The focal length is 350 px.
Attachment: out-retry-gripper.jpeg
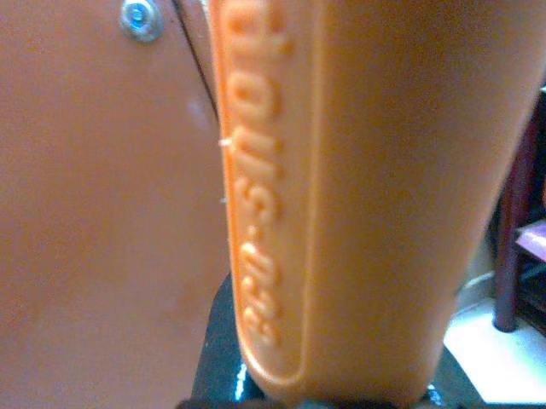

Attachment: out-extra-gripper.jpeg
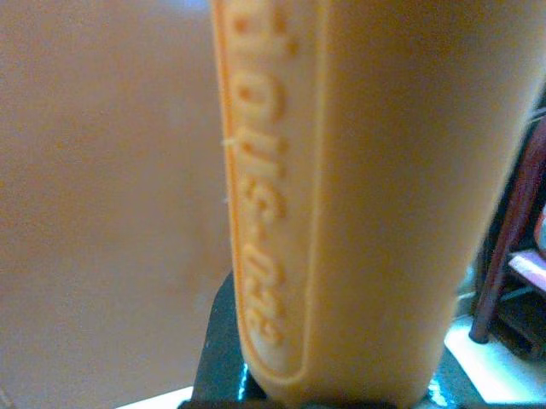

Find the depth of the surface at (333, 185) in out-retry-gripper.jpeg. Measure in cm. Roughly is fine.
~5cm
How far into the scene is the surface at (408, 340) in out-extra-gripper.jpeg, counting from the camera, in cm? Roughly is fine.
~6cm
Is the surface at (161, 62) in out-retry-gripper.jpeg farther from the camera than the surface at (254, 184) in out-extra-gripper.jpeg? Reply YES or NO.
YES
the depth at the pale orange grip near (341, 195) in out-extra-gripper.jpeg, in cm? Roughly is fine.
~5cm
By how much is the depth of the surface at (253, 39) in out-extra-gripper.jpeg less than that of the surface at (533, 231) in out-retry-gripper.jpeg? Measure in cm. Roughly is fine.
64cm
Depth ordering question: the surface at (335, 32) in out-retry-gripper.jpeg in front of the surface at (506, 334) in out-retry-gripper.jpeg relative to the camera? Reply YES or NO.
YES
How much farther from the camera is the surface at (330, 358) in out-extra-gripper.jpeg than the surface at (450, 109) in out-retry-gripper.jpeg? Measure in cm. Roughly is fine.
2cm
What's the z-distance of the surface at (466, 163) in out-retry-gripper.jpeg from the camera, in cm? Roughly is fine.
~4cm
